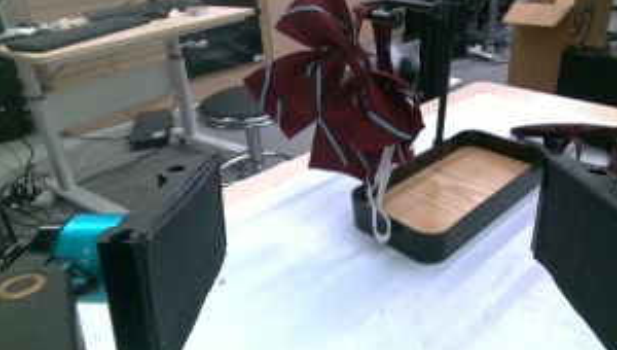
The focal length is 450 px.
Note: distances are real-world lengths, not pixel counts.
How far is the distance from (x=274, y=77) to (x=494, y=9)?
12.258 feet

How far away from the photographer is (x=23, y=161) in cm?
219.7

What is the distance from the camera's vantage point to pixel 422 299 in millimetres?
320

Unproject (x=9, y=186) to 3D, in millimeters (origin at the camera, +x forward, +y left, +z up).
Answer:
(1822, 1173, -43)

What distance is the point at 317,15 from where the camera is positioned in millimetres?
314

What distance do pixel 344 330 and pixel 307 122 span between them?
0.158 meters

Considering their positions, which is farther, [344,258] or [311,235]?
[311,235]

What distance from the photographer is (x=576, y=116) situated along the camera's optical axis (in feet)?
1.925

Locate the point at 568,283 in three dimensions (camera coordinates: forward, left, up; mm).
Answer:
(90, -54, -22)

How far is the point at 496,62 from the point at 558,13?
1111 mm

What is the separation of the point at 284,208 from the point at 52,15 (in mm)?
2214

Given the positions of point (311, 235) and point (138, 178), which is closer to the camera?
point (311, 235)

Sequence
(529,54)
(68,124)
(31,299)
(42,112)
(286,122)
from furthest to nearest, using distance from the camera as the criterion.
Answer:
(529,54), (68,124), (42,112), (286,122), (31,299)

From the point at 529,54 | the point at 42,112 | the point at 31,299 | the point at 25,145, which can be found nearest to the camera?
the point at 31,299

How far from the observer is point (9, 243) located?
4.943 feet

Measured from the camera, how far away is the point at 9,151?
2.335 m

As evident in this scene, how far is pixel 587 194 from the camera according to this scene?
0.272 ft

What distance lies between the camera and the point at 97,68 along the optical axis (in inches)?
91.03

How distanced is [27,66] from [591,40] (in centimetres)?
248.7

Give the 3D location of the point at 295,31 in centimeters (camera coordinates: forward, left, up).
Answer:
(32.4, 0.9, 10.5)

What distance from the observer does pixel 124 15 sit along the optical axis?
162.5 centimetres

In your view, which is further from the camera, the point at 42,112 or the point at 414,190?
the point at 42,112

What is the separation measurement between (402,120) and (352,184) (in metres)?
0.160
